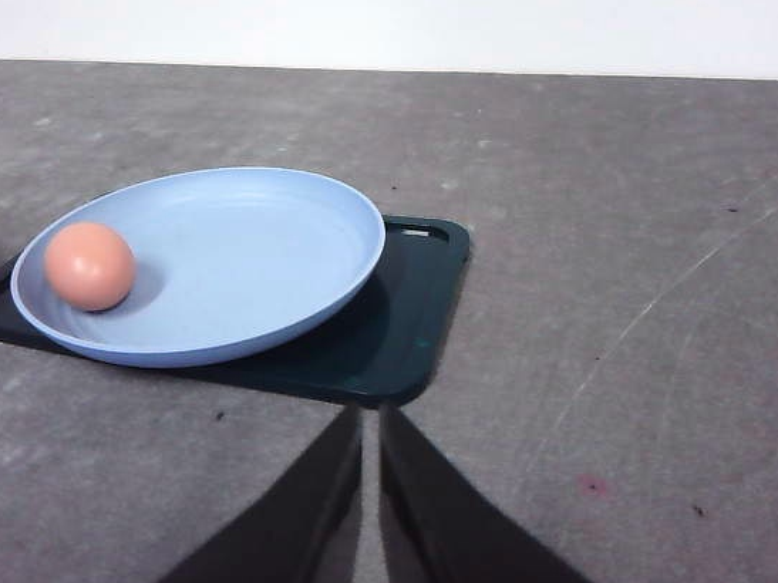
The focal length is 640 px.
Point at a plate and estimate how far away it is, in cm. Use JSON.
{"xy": [252, 253], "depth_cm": 38.5}
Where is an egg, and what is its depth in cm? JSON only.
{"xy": [88, 260], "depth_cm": 32.2}
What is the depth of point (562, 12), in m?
0.64
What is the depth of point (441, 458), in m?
0.10
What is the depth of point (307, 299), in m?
0.34
